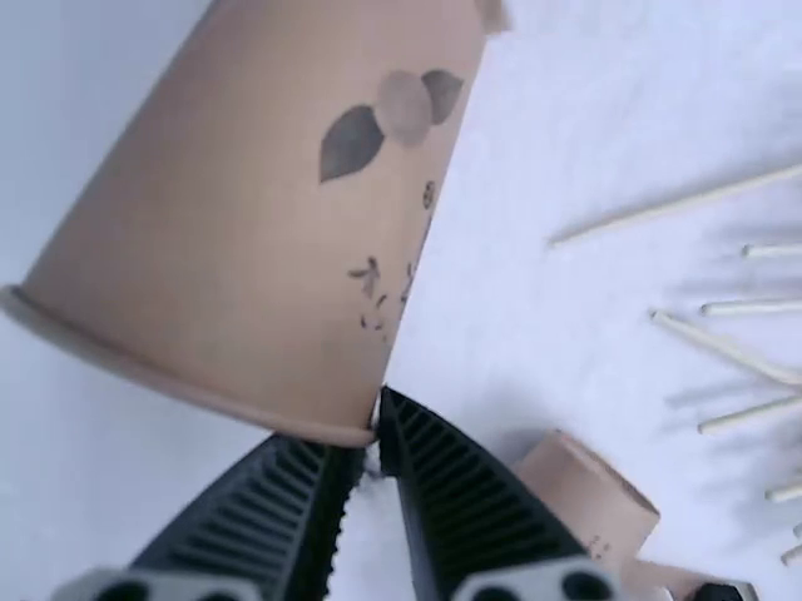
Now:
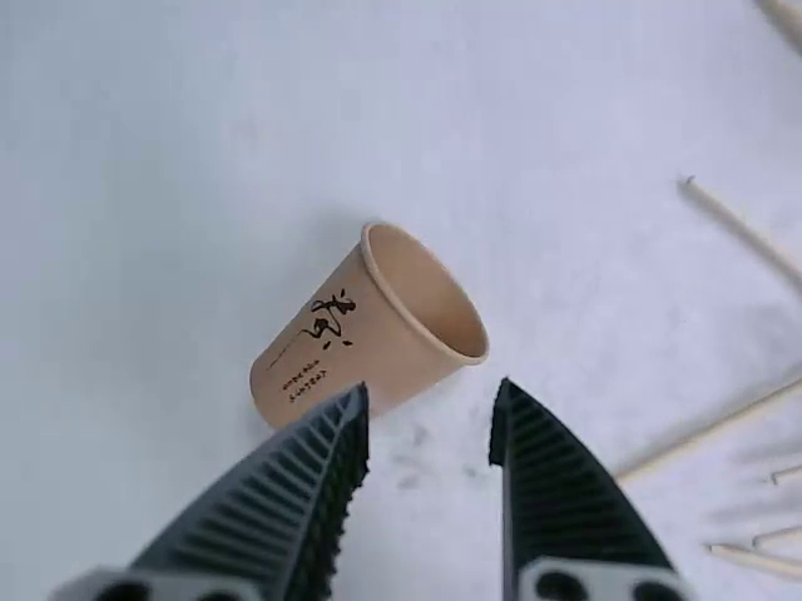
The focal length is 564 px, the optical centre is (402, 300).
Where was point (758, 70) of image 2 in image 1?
out of view
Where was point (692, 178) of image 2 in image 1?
out of view
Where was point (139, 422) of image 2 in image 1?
[53, 62]
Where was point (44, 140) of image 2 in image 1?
out of view
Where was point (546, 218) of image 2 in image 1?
out of view
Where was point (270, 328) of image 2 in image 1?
out of view
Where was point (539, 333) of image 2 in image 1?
[561, 59]
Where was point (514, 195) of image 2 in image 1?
out of view
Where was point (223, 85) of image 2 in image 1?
out of view
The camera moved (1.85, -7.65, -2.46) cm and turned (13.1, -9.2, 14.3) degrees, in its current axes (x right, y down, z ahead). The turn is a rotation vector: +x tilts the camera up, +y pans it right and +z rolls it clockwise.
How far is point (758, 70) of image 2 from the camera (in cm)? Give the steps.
In image 1: out of view, so can't triangulate
Estimated depth ≈ 23.4 cm
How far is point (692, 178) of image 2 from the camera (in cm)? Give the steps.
In image 1: out of view, so can't triangulate
Estimated depth ≈ 24.1 cm
